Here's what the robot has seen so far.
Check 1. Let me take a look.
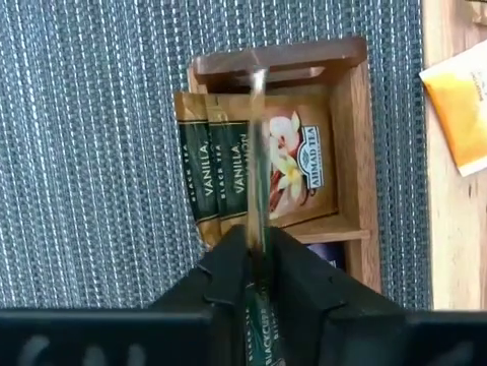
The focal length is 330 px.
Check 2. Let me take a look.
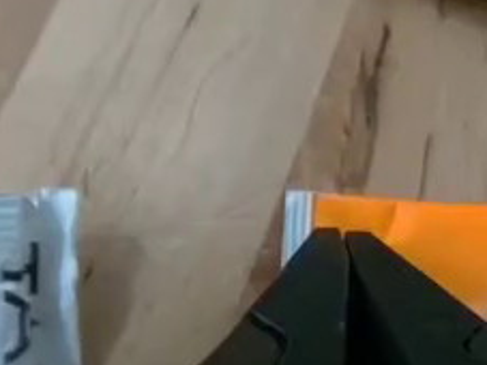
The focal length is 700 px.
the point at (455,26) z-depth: 12 centimeters
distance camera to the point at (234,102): 11 centimeters
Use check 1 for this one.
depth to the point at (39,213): 20 centimeters
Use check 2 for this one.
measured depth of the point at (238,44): 11 centimeters
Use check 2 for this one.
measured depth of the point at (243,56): 11 centimeters
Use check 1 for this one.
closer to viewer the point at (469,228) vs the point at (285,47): the point at (285,47)
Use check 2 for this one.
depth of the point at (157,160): 11 centimeters
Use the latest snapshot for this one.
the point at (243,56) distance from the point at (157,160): 2 centimeters
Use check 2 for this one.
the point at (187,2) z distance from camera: 11 centimeters
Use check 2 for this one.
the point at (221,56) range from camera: 11 centimeters
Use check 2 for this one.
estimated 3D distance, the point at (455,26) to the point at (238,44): 4 centimeters
